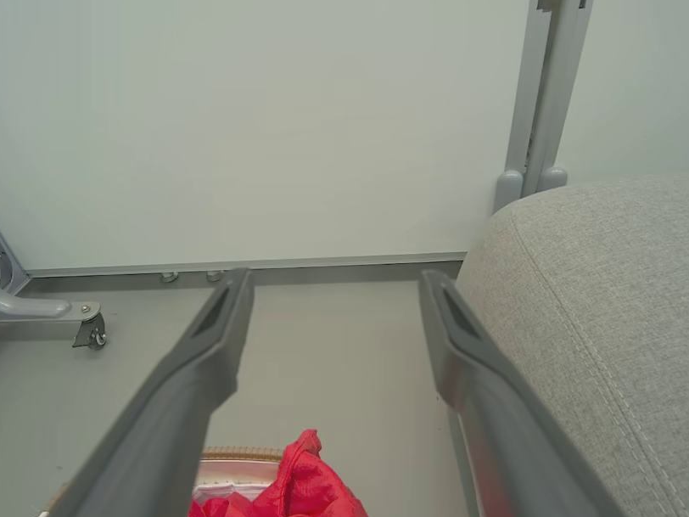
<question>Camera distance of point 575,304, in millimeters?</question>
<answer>Around 286 mm</answer>
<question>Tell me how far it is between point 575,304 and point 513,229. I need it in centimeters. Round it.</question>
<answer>Around 11 cm</answer>
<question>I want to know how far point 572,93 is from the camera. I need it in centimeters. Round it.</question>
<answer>Around 56 cm</answer>
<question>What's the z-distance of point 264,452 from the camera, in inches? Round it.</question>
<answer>Around 15 in</answer>
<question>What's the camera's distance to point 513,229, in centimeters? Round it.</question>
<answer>Around 38 cm</answer>
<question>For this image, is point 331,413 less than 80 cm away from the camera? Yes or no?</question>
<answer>Yes</answer>
